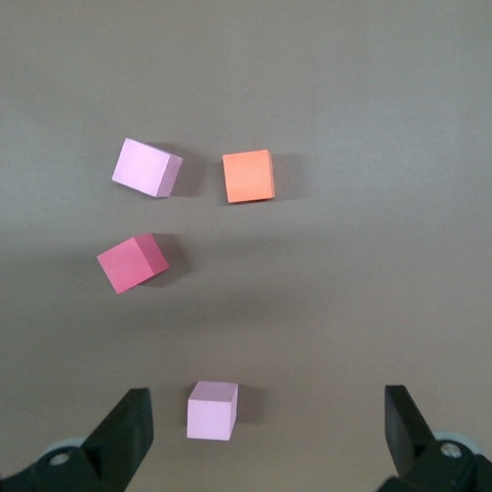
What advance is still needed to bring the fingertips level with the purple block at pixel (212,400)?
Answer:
38.4 centimetres.
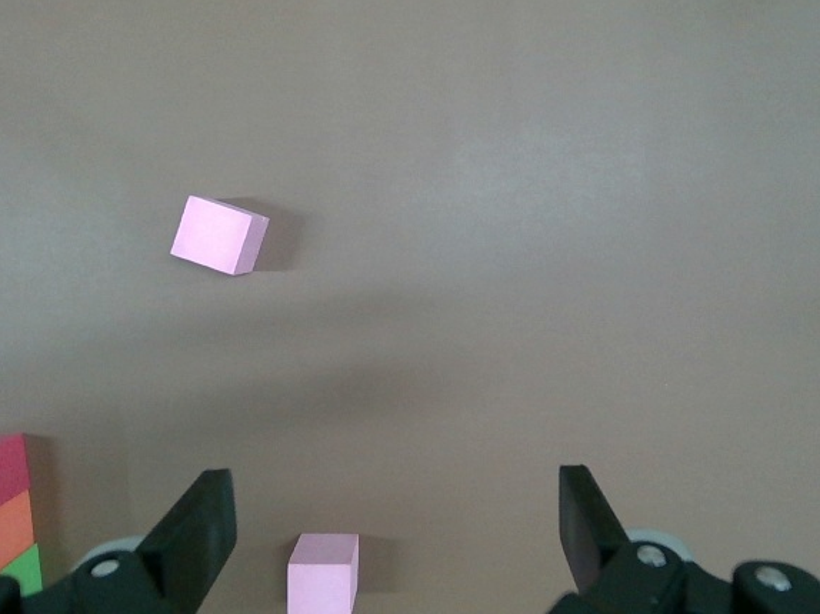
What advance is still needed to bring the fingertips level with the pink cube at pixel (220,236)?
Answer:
36.4 centimetres.
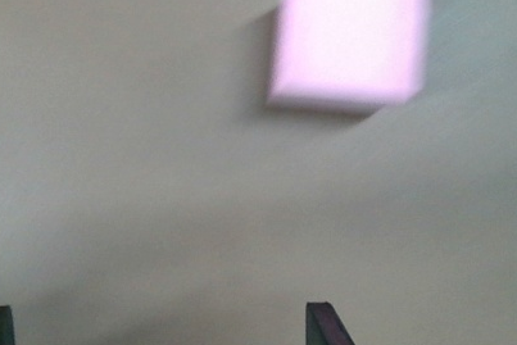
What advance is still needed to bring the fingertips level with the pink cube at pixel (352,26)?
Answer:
8.2 centimetres.
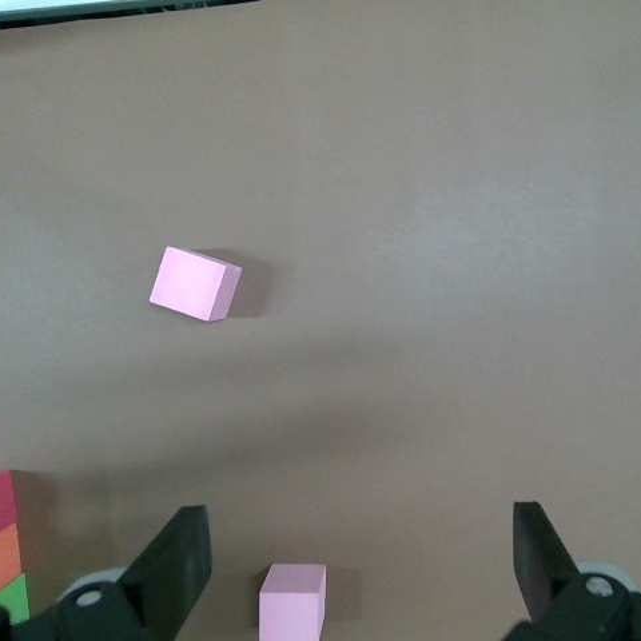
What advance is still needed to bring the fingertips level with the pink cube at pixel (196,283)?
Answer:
36.0 centimetres.
